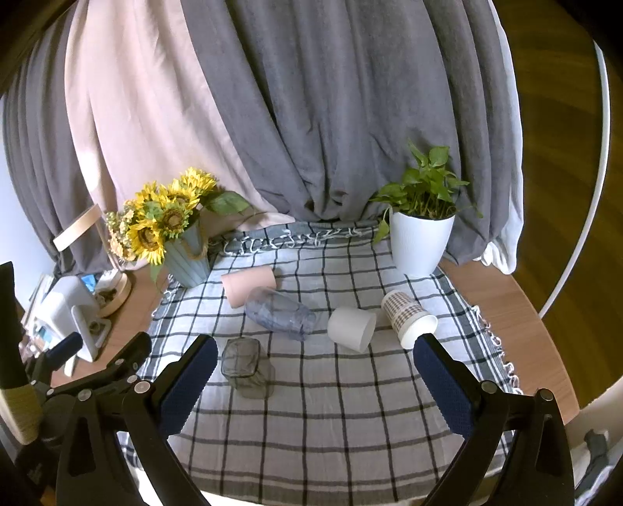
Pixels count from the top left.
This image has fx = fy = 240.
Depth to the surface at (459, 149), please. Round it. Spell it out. forty centimetres
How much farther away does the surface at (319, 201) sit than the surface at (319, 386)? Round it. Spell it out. twenty-six centimetres
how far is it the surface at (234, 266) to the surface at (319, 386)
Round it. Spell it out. thirty-nine centimetres
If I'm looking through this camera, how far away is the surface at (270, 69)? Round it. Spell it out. thirty-six centimetres
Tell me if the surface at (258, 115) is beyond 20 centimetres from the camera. yes
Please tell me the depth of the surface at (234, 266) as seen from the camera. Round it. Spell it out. sixty-one centimetres
